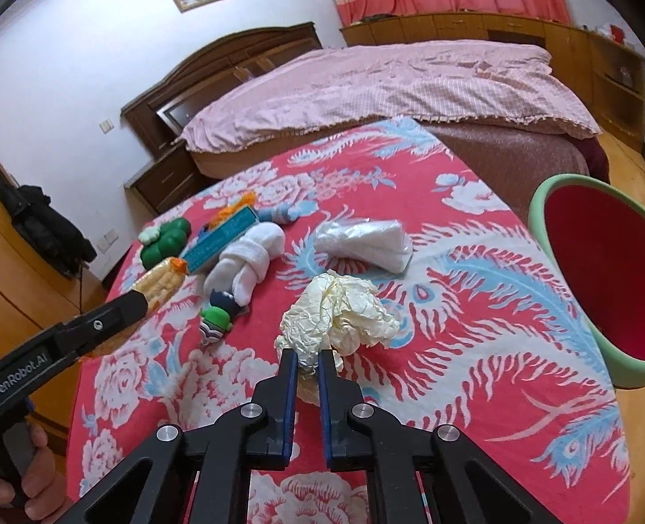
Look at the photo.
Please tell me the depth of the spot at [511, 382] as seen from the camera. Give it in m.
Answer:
approximately 0.117 m
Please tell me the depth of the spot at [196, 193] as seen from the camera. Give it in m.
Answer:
approximately 1.620 m
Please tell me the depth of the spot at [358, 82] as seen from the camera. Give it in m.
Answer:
approximately 0.951 m
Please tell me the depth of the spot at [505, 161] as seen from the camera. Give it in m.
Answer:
approximately 0.496 m
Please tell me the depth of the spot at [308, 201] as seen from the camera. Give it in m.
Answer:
approximately 0.308 m
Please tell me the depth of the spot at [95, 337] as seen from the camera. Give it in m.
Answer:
approximately 0.101 m
